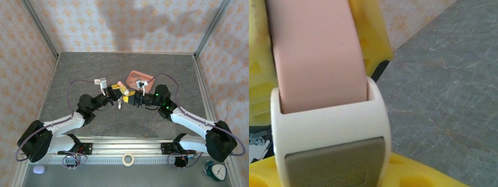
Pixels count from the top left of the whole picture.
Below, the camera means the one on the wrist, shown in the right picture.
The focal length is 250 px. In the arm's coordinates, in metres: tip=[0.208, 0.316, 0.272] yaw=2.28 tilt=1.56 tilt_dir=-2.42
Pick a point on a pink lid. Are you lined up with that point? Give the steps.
Pink lid: at (310, 13)
Spot straight below the gripper: (338, 163)
Gap right in the picture ≈ 0.028 m (measured in the arm's xy plane; from this camera angle, the point appears left of the landing spot)
Gap up in the picture ≈ 0.004 m
Picture right, in the arm's axes = (cos(yaw), sin(yaw)) = (cos(2.28), sin(2.28)) = (-0.651, 0.759)
Picture up, in the arm's axes = (-sin(yaw), cos(yaw)) = (-0.759, -0.651)
Move = gap right × picture right + gap up × picture up = 0.028 × (-0.651, 0.759) + 0.004 × (-0.759, -0.651) = (-0.021, 0.019) m
Goal = tip + move = (0.208, 0.316) + (-0.021, 0.019) = (0.187, 0.335) m
Distance to move = √((-0.021)² + 0.019²) = 0.028 m
Lined up (within 0.02 m)? 0.028 ≥ 0.02, so no
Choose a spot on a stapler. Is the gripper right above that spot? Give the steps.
Stapler: at (328, 129)
Spot straight below the gripper: (338, 163)
Gap right in the picture ≈ 0.018 m (measured in the arm's xy plane; from this camera angle, the point appears left of the landing spot)
Gap up in the picture ≈ -0.018 m (measured in the arm's xy plane; from this camera angle, the point appears above the landing spot)
Picture right, in the arm's axes = (cos(yaw), sin(yaw)) = (cos(2.28), sin(2.28)) = (-0.651, 0.759)
Picture up, in the arm's axes = (-sin(yaw), cos(yaw)) = (-0.759, -0.651)
Move = gap right × picture right + gap up × picture up = 0.018 × (-0.651, 0.759) + (-0.018) × (-0.759, -0.651) = (0.002, 0.025) m
Goal = tip + move = (0.208, 0.316) + (0.002, 0.025) = (0.210, 0.341) m
Distance to move = √(0.002² + 0.025²) = 0.025 m
Lined up (within 0.02 m)? 0.025 ≥ 0.02, so no
